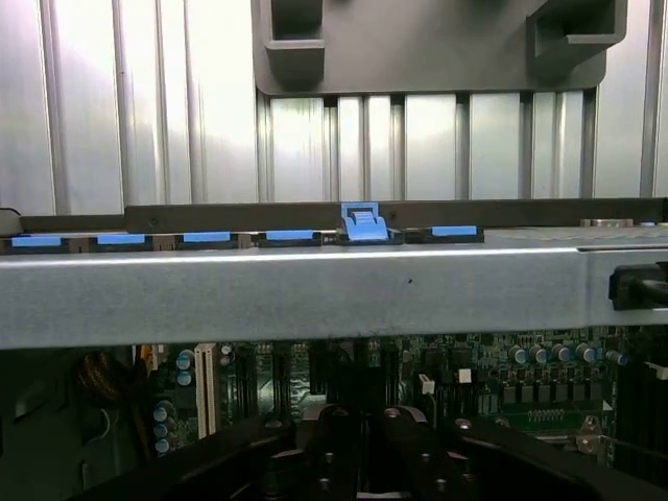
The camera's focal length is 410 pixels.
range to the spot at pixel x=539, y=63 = 0.236 meters.
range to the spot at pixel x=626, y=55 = 0.249 meters.
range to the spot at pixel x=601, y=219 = 0.227 meters.
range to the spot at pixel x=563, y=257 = 0.082 meters.
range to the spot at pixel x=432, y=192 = 0.250 meters.
